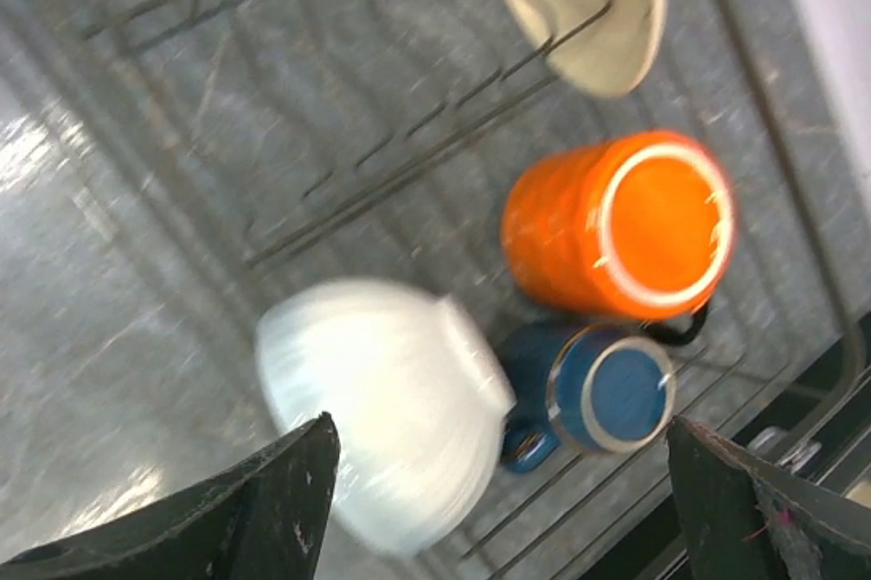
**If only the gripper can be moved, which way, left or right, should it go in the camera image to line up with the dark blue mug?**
right

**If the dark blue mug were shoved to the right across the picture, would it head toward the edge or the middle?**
the edge

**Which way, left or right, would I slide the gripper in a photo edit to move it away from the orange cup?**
left

